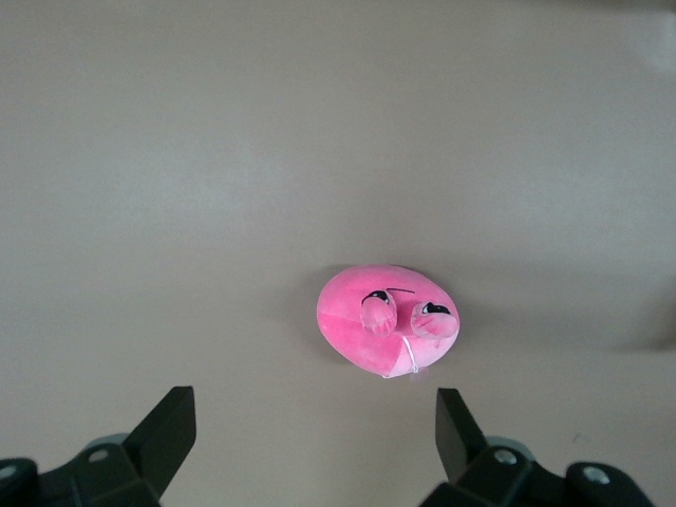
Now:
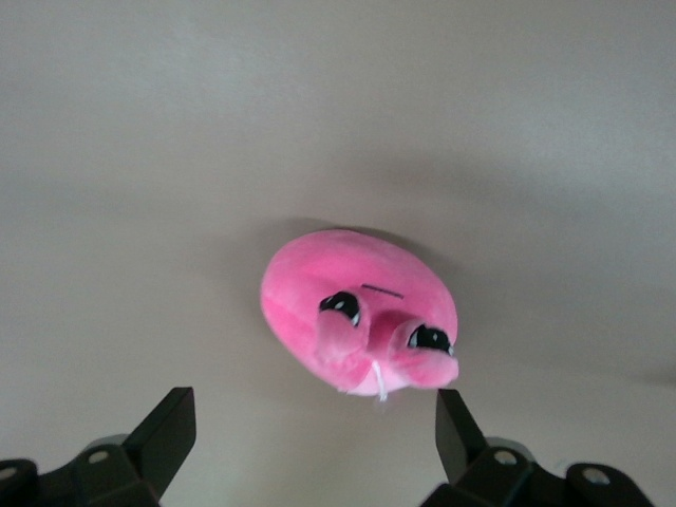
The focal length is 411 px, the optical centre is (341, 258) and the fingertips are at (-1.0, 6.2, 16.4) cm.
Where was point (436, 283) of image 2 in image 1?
[437, 287]
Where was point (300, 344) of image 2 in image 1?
[352, 340]
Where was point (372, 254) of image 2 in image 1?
[389, 270]
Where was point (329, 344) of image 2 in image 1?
[373, 314]
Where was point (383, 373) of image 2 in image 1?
[412, 345]
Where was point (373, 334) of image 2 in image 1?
[399, 316]
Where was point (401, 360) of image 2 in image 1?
[420, 322]
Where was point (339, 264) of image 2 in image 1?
[369, 279]
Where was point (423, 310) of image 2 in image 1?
[429, 298]
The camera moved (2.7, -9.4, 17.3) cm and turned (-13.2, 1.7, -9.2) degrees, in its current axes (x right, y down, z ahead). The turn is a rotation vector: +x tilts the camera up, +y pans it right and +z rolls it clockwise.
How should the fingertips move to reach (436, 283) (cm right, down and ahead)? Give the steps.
Match in image 1: (437, 287)
Lens distortion: small
Corrected for the turn = (437, 287) rotated by (13.2, -1.7, 9.2) degrees = (427, 206)
Shift in y = 206 − 283 = -77 px
Pixels from centre = 206 − 258 = -52 px
Depth = (focal length × move down − pixels from centre × move ahead) ÷ shift = (411 × (-9.4) − (-52) × 17.3) ÷ (-77) = (-3863.4 − (-899.6)) ÷ (-77) = -2963.8 ÷ (-77) = 38.5 cm
Right of the camera = (x − centre x) × depth ÷ focal length = (436 − 341) × 38.5 ÷ 411 = 8.9 cm
Down from the camera = (y − centre y) × depth ÷ focal length = (283 − 258) × 38.5 ÷ 411 = 2.3 cm
Offset = (right, down, depth) − fingertips = (8.9, 2.3, 38.5) − (-1.0, 6.2, 16.4) = (9.9, -3.9, 22.1) cm
Between the fingers? no
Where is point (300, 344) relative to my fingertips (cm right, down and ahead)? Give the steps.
Match in image 1: (352, 340)
Lens distortion: small
Corrected for the turn = (352, 340) rotated by (13.2, -1.7, 9.2) degrees = (334, 244)
Shift in y = 244 − 344 = -100 px
Pixels from centre = 244 − 258 = -14 px
Depth = (focal length × move down − pixels from centre × move ahead) ÷ shift = (411 × (-9.4) − (-14) × 17.3) ÷ (-100) = (-3863.4 − (-242.2)) ÷ (-100) = -3621.2 ÷ (-100) = 36.2 cm
Right of the camera = (x − centre x) × depth ÷ focal length = (300 − 341) × 36.2 ÷ 411 = -3.6 cm
Down from the camera = (y − centre y) × depth ÷ focal length = (344 − 258) × 36.2 ÷ 411 = 7.6 cm
Offset = (right, down, depth) − fingertips = (-3.6, 7.6, 36.2) − (-1.0, 6.2, 16.4) = (-2.6, 1.4, 19.8) cm
Between the fingers? no
